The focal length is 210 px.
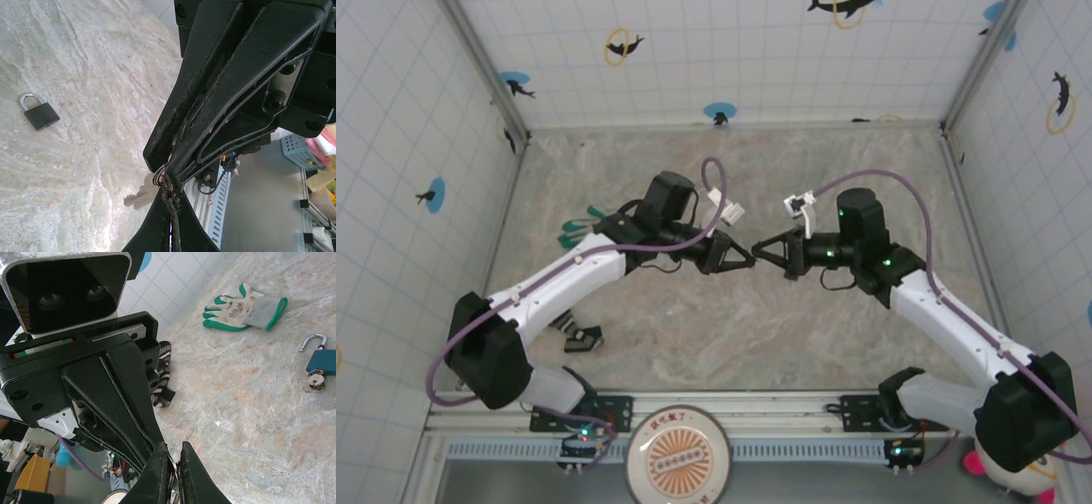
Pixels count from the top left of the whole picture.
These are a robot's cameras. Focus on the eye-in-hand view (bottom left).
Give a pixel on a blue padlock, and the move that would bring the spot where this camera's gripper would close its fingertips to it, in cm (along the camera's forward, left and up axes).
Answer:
(320, 361), offset (19.0, -21.0, 5.8)

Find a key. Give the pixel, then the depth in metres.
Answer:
[314,382], 0.281 metres

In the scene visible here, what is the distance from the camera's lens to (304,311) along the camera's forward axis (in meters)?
0.36

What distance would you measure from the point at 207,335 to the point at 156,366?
383mm

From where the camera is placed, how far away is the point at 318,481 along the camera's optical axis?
0.24m

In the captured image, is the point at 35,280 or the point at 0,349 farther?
the point at 0,349

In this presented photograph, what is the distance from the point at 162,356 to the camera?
619mm

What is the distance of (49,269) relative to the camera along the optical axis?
0.215 feet

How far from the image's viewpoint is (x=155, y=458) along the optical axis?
7.4 cm

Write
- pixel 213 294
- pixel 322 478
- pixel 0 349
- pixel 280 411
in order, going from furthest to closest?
pixel 213 294
pixel 280 411
pixel 322 478
pixel 0 349

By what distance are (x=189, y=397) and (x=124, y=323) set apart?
1.112 ft

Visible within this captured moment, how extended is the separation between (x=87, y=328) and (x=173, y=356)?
0.47m

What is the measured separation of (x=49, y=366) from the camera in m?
0.10

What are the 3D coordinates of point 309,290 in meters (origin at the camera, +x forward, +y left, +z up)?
(0.375, -0.256, 0.161)

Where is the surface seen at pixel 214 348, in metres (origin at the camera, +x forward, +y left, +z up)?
(0.481, -0.104, 0.069)

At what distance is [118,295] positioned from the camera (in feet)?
0.32

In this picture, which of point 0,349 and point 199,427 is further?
point 199,427

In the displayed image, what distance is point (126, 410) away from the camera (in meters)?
0.11

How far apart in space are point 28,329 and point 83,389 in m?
0.04
